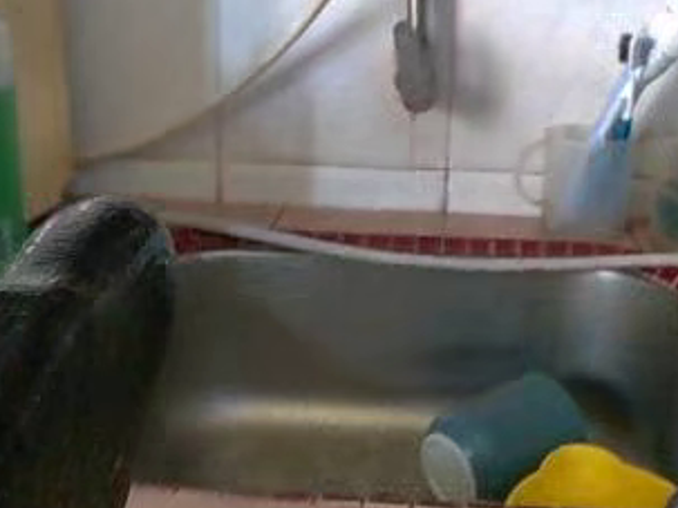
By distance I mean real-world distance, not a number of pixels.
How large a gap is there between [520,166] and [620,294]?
0.480ft

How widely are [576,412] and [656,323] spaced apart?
8.9cm

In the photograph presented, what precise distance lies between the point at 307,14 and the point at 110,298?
62.7 centimetres

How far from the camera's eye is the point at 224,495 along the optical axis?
0.39 m

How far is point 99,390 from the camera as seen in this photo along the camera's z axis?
0.08 m

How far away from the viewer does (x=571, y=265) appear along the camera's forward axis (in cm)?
66.2

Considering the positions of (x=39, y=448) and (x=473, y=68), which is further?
(x=473, y=68)

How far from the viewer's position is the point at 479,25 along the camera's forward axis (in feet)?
2.34

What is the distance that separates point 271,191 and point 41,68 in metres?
0.21

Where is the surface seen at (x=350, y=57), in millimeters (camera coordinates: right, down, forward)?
(9, -163, 733)

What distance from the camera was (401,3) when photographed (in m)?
0.71

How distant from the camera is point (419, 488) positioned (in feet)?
2.16

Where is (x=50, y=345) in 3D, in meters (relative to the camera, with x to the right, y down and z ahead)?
(-0.023, 0.007, 0.074)

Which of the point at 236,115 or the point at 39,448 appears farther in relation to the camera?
the point at 236,115

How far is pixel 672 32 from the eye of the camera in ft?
2.03

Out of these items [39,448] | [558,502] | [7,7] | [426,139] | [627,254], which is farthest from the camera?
[426,139]

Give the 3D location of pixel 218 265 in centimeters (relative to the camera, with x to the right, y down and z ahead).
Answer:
(-9.2, 0.8, 69.7)

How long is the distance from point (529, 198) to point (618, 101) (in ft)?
0.41

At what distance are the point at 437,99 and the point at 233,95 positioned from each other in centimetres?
17.0

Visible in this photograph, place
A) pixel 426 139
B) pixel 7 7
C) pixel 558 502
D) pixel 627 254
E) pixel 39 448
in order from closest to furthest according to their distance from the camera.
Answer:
pixel 39 448 < pixel 558 502 < pixel 7 7 < pixel 627 254 < pixel 426 139

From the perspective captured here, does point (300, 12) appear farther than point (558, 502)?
Yes

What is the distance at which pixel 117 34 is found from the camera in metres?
0.75

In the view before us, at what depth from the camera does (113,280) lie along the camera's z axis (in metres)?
0.09
